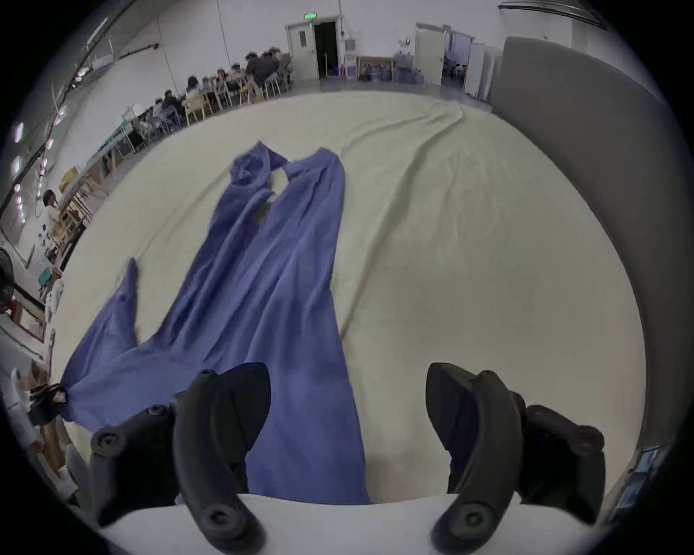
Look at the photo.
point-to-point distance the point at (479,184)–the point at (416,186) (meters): 0.126
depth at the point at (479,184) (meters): 0.278
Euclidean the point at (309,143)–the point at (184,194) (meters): 0.277
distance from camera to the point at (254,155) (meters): 0.288
